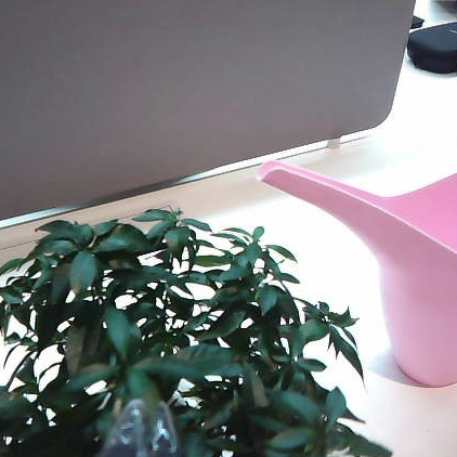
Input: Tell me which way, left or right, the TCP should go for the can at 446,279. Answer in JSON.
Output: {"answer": "right"}
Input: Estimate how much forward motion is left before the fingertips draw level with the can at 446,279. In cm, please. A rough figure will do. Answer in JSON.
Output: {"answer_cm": 26}
